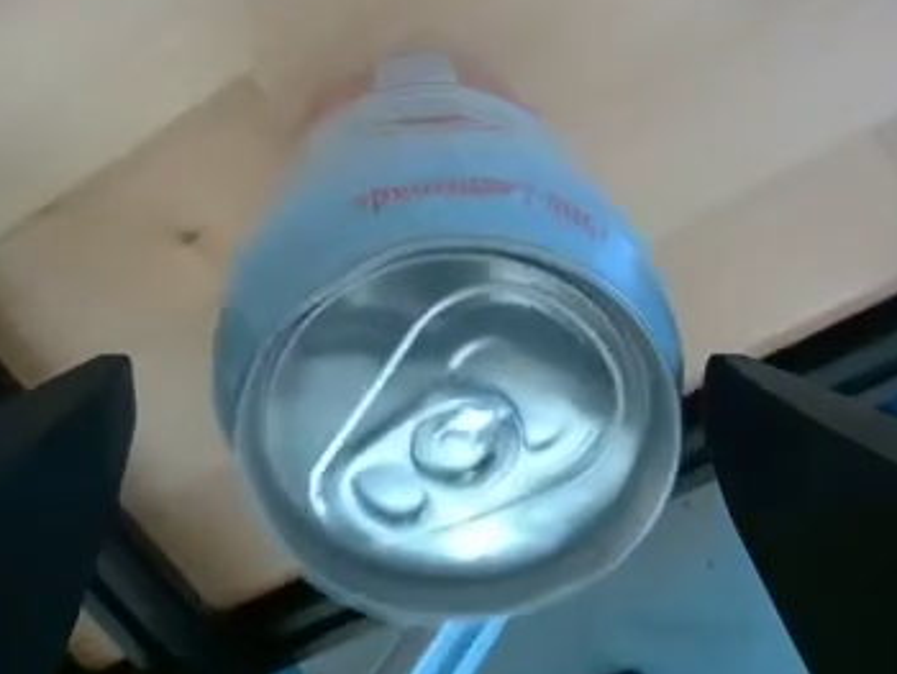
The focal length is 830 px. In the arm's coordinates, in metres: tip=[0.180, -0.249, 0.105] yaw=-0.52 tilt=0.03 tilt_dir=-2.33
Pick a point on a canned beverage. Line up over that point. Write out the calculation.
Canned beverage: at (447, 354)
Spot straight below the gripper: (409, 388)
Gap right in the image ≈ 0.004 m
Gap up in the image ≈ 0.006 m
Image right, in the arm's axes = (cos(yaw), sin(yaw)) = (cos(-0.52), sin(-0.52)) = (0.868, -0.497)
Image up, in the arm's axes = (-sin(yaw), cos(yaw)) = (0.497, 0.868)
Move = gap right × image right + gap up × image up = 0.004 × (0.868, -0.497) + 0.006 × (0.497, 0.868) = (0.006, 0.003) m
Target = tip + move = (0.180, -0.249) + (0.006, 0.003) = (0.186, -0.246) m
Length of the move = √(0.006² + 0.003²) = 0.007 m
Lined up before moving (within 0.02 m)? 0.007 < 0.02, so yes
